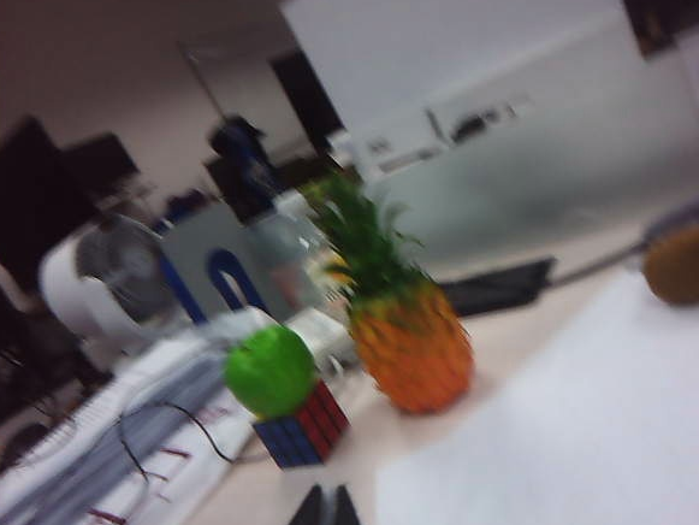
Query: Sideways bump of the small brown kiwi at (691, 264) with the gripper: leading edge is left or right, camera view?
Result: Right.
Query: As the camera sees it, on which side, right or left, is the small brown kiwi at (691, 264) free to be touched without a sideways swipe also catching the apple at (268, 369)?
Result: Right.
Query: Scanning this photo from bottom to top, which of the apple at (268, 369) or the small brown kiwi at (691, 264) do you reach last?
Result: The small brown kiwi.
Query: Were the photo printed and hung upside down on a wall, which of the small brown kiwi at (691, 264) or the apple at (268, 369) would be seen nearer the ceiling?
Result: The apple.
